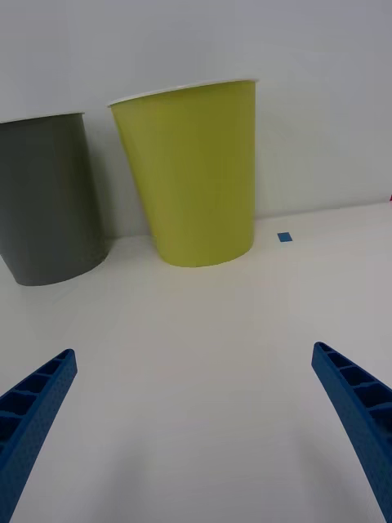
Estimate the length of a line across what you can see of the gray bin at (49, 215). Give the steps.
Physical span ≈ 23.0 cm
Edges: (29, 119), (59, 281)
Apparent span = √((59 − 29)² + (281 − 119)²) = 165 px
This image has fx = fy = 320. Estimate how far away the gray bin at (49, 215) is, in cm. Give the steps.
Depth = focal length × physical span / apparent span = 320 × 23.0 / 165 = 44.6 cm
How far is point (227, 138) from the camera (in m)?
0.391
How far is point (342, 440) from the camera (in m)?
0.206
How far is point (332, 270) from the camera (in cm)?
40.3
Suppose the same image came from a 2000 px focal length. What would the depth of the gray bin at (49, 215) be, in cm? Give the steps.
Depth = focal length × physical span / apparent span = 2000 × 23.0 / 165 = 278.8 cm
